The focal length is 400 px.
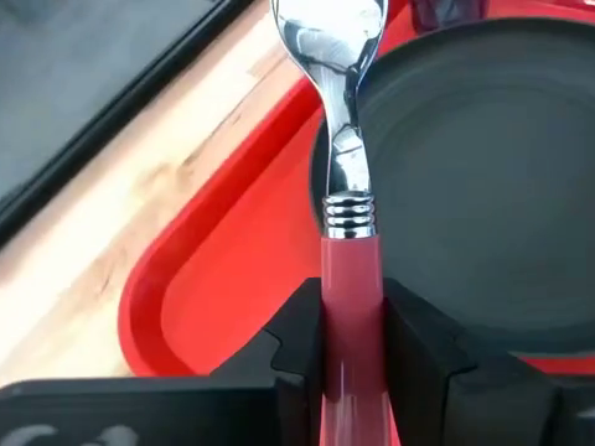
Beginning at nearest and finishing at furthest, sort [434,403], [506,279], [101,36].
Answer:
1. [434,403]
2. [506,279]
3. [101,36]

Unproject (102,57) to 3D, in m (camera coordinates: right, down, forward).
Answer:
(-0.991, -0.840, 2.071)

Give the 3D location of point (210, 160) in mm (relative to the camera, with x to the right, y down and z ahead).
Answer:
(-77, -55, 359)

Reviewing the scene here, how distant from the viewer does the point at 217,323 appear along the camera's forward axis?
27.9 centimetres

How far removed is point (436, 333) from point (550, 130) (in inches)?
10.50

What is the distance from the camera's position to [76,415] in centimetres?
3.7

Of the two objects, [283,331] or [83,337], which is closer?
[283,331]

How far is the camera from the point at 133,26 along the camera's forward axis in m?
2.143

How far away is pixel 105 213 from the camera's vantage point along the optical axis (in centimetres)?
36.0

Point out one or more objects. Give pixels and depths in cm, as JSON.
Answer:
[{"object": "tray", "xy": [222, 271], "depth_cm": 29.9}, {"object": "fork", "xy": [345, 162], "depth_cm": 8.9}]

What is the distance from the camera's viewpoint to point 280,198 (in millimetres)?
317

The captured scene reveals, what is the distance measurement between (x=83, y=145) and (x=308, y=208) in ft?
0.783

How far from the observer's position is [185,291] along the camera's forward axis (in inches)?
11.75

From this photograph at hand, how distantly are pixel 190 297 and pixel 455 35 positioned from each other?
28.1 centimetres

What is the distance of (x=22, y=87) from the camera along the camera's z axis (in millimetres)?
2126

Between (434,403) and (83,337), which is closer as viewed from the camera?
(434,403)

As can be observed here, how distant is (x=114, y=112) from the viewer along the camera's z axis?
0.403m

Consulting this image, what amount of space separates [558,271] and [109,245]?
0.331 metres
